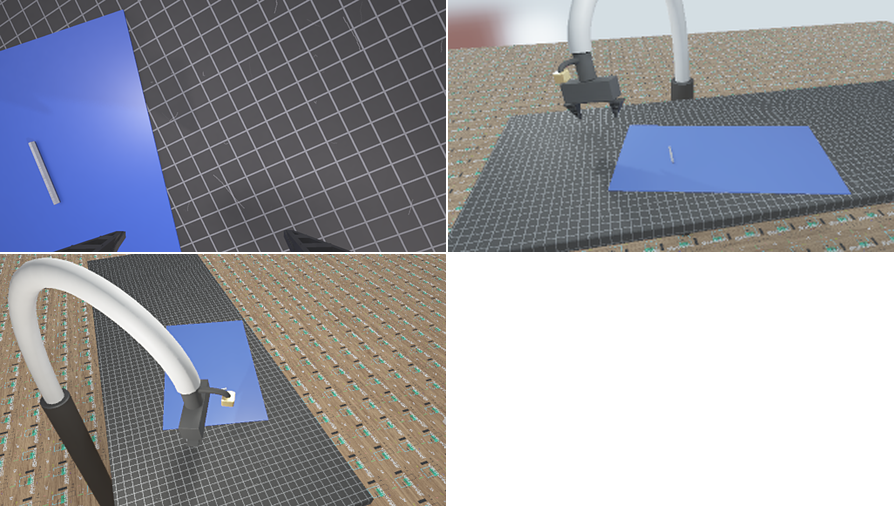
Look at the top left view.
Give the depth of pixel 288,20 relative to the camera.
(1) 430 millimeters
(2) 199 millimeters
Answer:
2
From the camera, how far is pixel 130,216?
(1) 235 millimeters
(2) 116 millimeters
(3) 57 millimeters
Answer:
1
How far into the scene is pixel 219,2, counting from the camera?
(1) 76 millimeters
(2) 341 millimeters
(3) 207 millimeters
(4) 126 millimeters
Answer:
3
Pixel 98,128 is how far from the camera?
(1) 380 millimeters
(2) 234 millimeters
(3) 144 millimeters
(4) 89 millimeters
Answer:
2
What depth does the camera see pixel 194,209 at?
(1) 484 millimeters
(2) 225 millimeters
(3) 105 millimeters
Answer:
2
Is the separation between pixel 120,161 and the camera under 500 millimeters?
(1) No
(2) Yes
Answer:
2
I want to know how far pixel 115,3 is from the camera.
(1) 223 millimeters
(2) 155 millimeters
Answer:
1
